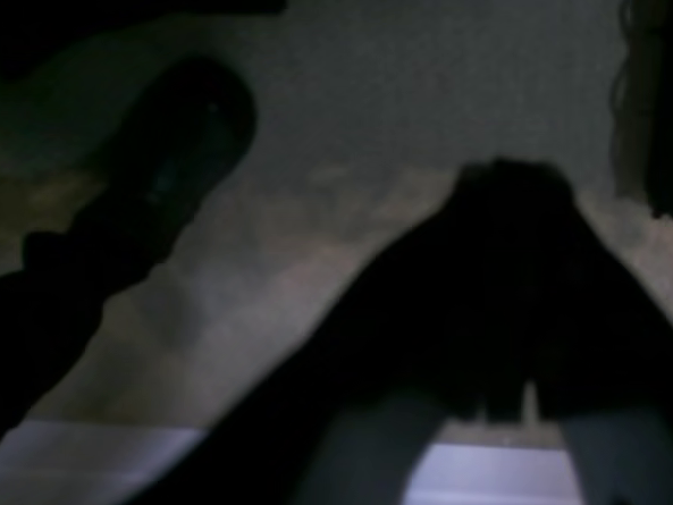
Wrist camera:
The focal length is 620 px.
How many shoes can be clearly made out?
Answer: One shoe can be made out.
Tell me: pixel (x=585, y=106) or the shoe seen at (x=178, y=127), which is nearer the camera? Reply in plain English.
Answer: Pixel (x=585, y=106), by the look of it.
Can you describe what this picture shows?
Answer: It is a dark, blurry view down at a greyish-brown floor, with a dark shoe and part of a leg on the left, a large black shape like a gripper in front, and a pale strip along the bottom.
